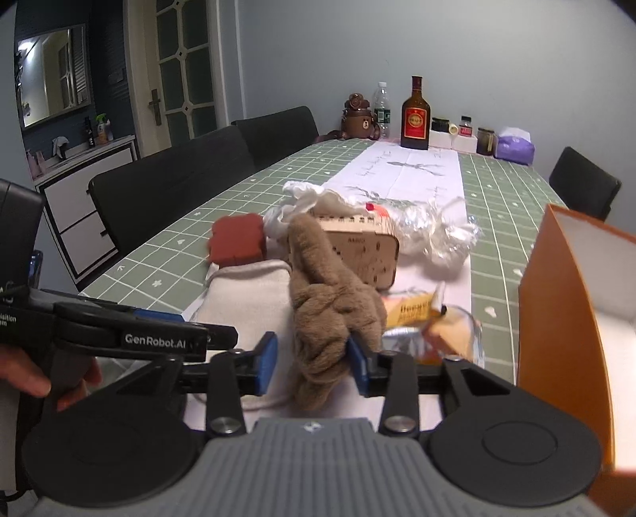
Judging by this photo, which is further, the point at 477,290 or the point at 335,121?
the point at 335,121

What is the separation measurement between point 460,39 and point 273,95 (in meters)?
0.830

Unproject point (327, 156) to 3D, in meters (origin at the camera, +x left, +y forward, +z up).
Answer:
(-0.038, 0.828, 0.326)

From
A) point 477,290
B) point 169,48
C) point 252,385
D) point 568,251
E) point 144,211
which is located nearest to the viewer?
point 252,385

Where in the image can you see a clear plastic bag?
(445,231)

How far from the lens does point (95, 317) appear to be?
0.109 m

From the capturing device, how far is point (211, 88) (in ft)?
4.483

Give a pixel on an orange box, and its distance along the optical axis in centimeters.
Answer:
(557, 310), 17.3 centimeters

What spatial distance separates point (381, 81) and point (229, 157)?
0.712 meters

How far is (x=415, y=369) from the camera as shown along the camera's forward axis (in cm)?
8.5

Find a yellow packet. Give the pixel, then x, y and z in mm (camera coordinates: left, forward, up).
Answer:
[410,312], at (-80, 239, -37)

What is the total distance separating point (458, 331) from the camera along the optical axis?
220 millimetres

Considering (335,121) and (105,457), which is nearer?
(105,457)

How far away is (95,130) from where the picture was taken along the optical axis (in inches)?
63.61

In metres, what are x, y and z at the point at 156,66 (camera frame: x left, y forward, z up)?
(1.019, 1.397, 1.302)

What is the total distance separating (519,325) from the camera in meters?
0.268

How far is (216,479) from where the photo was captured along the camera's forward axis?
39 mm

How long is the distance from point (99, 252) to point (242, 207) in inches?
63.53

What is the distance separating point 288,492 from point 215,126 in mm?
1783

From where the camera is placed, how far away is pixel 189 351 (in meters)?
0.152
